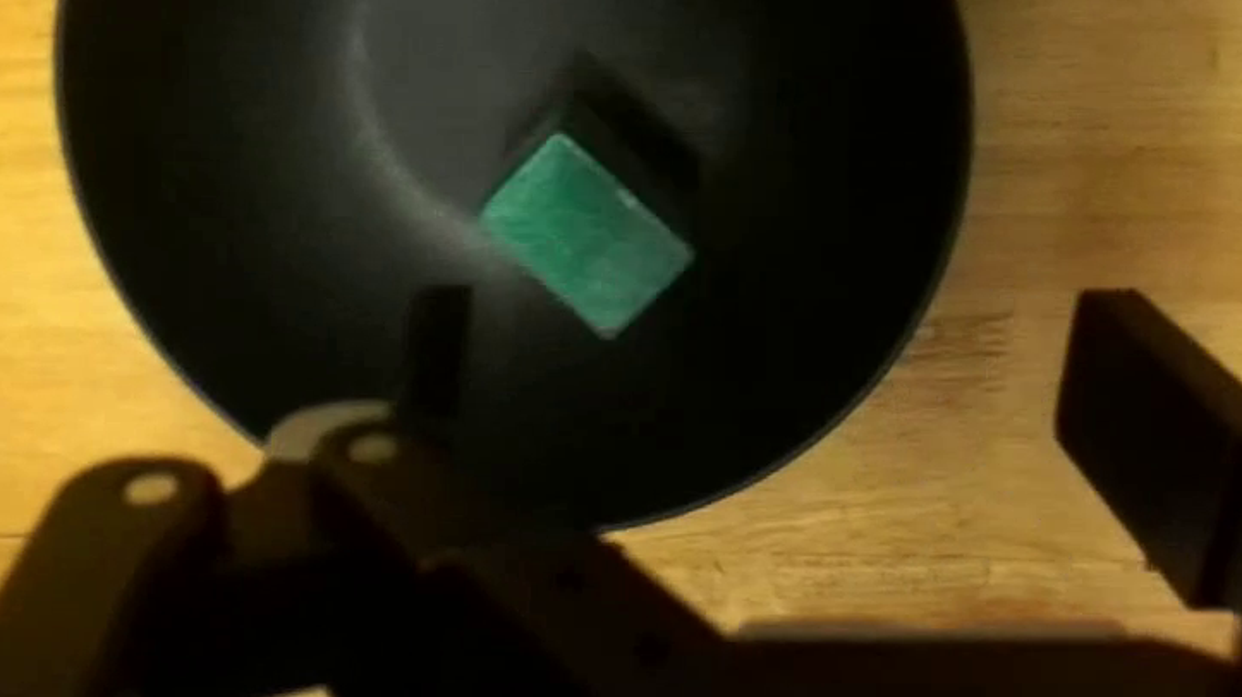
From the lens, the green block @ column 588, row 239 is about 274 millimetres away.
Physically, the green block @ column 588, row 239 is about 41 millimetres in length.
